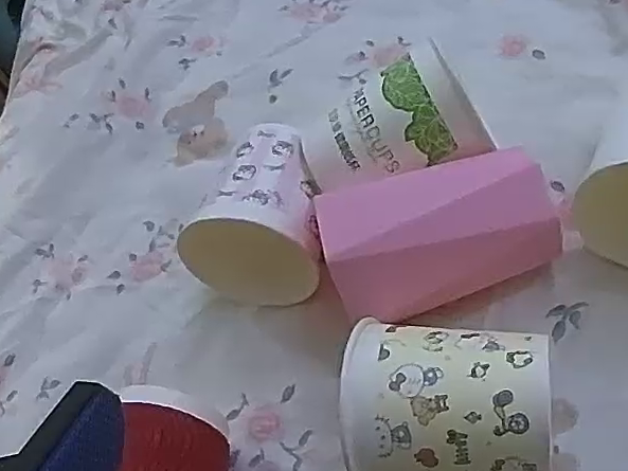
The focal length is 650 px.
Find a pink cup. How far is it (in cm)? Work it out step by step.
Position in the image: (414, 239)
Opposite edges: (328, 266), (552, 203)
Apparent size = √((552 − 328)² + (266 − 203)²) = 233 px
True size ≈ 9.5 cm
Distance from the camera = focal length × true size ÷ apparent size = 650 × 9.5 ÷ 233 = 26.5 cm
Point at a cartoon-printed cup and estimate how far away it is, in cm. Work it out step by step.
Position in the image: (437, 406)
Opposite edges: (341, 406), (551, 406)
Apparent size = 551 − 341 = 210 px
True size ≈ 7.1 cm
Distance from the camera = focal length × true size ÷ apparent size = 650 × 7.1 ÷ 210 = 22.0 cm
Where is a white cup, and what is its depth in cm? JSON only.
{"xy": [249, 239], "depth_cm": 29.0}
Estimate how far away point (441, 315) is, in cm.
29.3
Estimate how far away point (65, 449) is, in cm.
8.9
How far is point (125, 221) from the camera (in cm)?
39.8
